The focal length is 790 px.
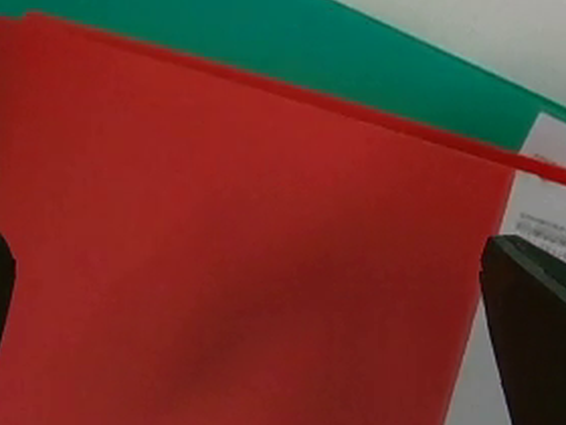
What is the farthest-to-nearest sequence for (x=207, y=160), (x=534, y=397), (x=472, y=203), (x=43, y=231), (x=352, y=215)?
(x=43, y=231) → (x=207, y=160) → (x=352, y=215) → (x=472, y=203) → (x=534, y=397)

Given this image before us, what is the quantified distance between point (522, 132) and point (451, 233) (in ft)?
0.116

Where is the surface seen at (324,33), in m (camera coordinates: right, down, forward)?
(0.013, -0.055, 0.241)

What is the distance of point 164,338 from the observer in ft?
0.913

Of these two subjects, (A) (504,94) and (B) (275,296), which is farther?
(B) (275,296)

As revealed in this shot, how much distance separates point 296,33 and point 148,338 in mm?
119

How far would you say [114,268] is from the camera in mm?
284

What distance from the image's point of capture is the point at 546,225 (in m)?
0.201

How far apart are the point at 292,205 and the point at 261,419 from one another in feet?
0.243

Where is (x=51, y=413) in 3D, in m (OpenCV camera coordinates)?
(-0.091, 0.079, 0.313)

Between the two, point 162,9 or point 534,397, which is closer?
point 534,397

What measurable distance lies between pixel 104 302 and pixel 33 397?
60mm

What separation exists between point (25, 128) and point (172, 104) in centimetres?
6.8

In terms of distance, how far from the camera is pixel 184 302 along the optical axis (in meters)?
0.271

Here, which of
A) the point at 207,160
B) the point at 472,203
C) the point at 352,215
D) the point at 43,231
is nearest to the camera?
the point at 472,203

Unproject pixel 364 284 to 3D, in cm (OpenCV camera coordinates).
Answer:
(2.4, 2.1, 23.4)

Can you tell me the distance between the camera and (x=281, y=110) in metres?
0.239

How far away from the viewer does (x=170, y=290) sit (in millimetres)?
273

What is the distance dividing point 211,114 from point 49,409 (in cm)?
14.3

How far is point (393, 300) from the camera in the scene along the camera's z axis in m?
0.230

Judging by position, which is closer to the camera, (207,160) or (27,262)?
(207,160)

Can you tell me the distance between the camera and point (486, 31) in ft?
0.740

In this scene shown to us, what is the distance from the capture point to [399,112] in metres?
0.236
